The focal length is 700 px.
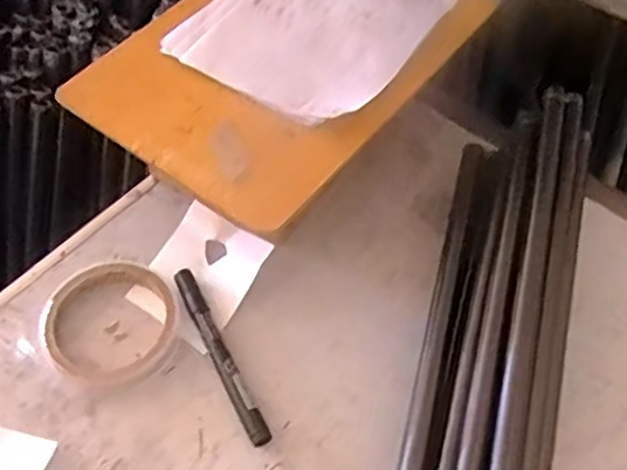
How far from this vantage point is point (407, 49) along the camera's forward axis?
1.637 feet

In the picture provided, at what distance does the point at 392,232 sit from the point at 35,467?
0.995 ft

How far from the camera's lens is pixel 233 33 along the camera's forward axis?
0.51 meters

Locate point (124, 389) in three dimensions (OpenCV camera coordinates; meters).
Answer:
(-0.128, 0.105, 0.474)

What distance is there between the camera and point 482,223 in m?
0.48

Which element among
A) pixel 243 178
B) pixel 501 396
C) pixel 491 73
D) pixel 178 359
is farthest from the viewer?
pixel 491 73

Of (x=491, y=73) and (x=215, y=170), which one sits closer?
(x=215, y=170)

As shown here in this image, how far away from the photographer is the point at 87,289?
51.0 centimetres

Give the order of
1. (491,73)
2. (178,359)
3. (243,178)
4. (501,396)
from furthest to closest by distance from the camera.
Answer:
1. (491,73)
2. (178,359)
3. (243,178)
4. (501,396)

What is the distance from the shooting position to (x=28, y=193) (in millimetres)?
803

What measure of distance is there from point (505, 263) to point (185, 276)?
225mm

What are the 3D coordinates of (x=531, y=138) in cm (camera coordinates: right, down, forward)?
(15.7, -7.0, 50.5)

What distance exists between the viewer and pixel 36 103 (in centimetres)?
72.8

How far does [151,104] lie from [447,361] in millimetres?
257

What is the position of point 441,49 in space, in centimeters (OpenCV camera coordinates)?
(9.1, -13.2, 49.9)

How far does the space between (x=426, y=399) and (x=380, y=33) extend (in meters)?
0.26

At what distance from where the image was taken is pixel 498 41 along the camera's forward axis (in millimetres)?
774

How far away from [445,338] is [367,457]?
9.1 centimetres

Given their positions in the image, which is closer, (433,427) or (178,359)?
(433,427)

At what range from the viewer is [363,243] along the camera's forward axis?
21.66 inches

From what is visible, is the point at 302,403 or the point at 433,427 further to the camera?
the point at 302,403

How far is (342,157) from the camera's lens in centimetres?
44.5

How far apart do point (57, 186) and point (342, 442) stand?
51.7 cm
